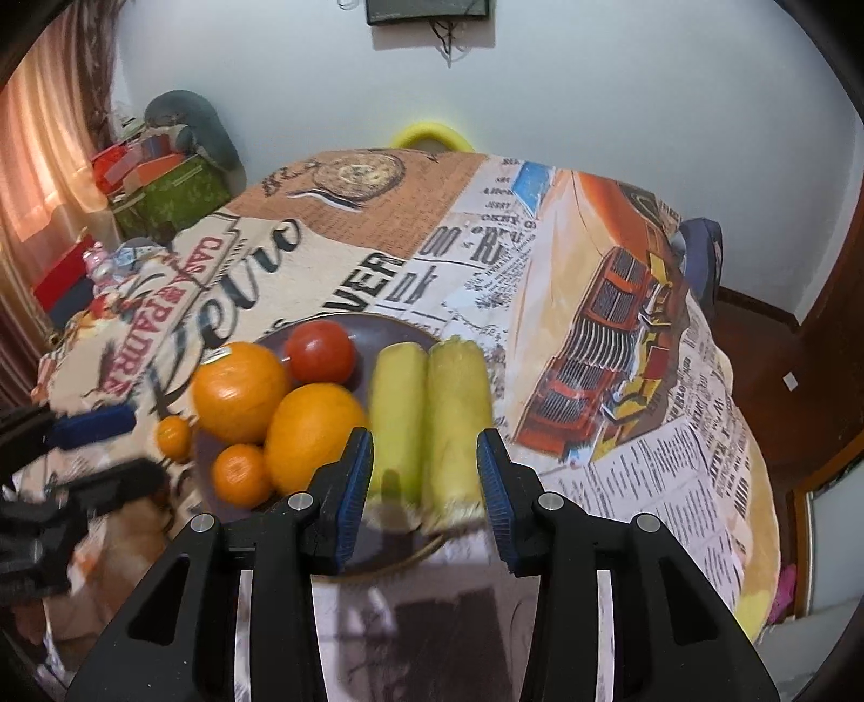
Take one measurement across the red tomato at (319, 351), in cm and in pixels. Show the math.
Physical span: about 4.7 cm
Opposite edges: (284, 351), (355, 351)
Span in the image = 355 - 284 = 71 px
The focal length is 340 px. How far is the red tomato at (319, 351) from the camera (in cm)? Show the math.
Depth = focal length * physical span / span in the image = 340 * 4.7 / 71 = 22.5 cm
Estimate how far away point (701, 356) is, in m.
0.240
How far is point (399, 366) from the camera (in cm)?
20.3
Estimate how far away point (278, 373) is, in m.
0.189
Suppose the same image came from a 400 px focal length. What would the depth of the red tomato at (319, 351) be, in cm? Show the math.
Depth = focal length * physical span / span in the image = 400 * 4.7 / 71 = 26.5 cm
